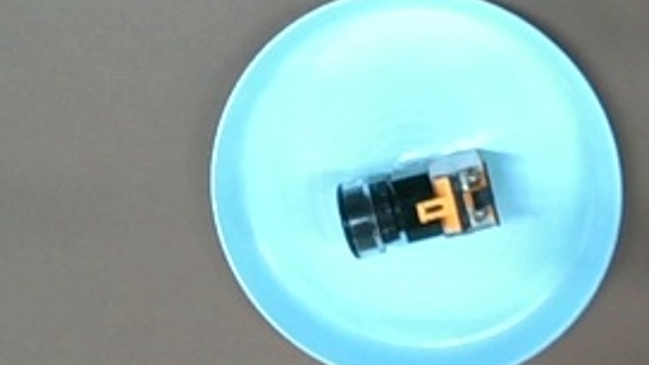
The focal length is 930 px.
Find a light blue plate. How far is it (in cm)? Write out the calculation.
Pixel: (385, 77)
Opposite edges: (213, 187), (621, 187)
Size in pixels = 621 - 213 = 408 px
True size ~ 18.5 cm
Distance from the camera = focal length * true size / size in pixels = 930 * 18.5 / 408 = 42.2 cm
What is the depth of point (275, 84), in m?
0.41
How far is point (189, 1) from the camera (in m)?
0.42
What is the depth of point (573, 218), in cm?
42.1
